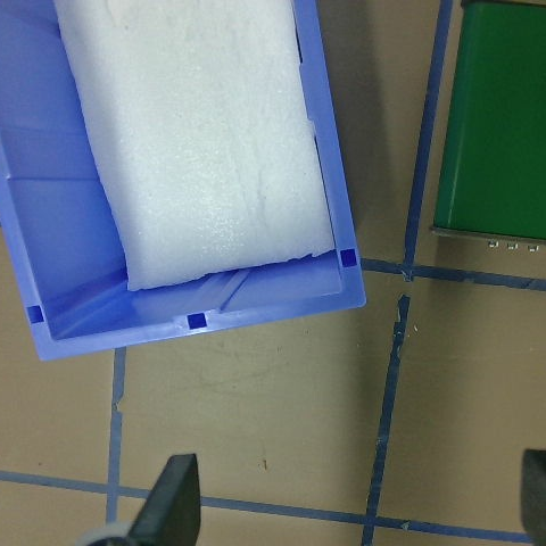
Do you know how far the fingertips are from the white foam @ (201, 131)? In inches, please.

12.1

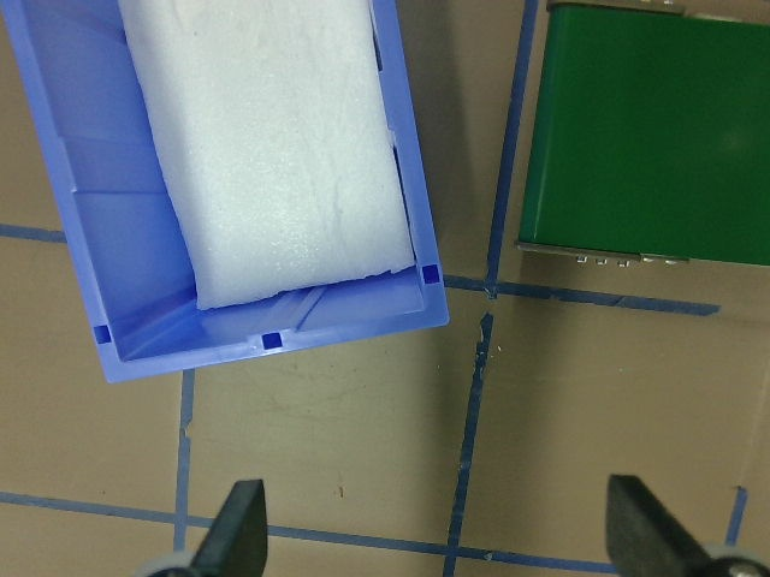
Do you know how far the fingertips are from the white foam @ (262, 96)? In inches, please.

12.8

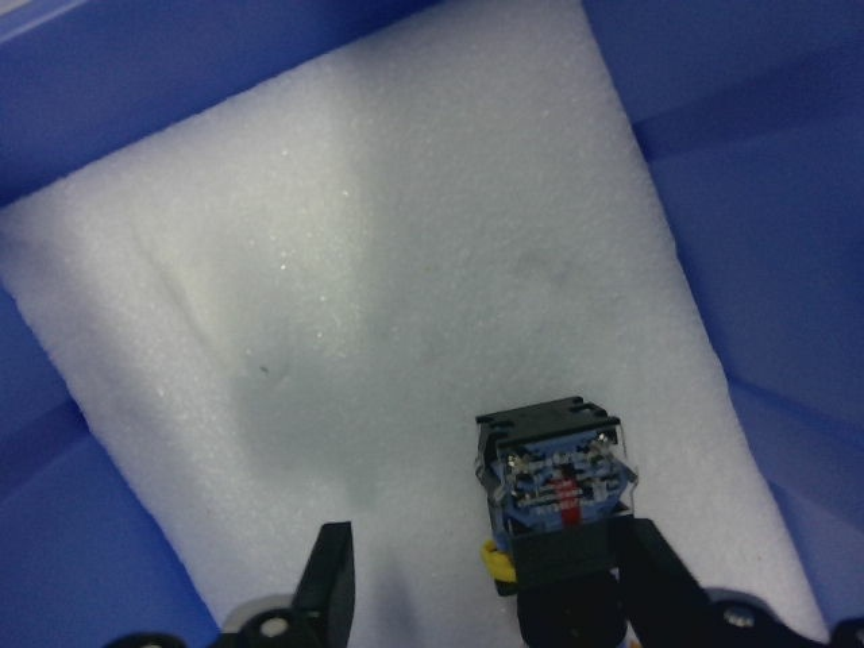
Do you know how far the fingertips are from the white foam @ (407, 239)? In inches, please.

3.4

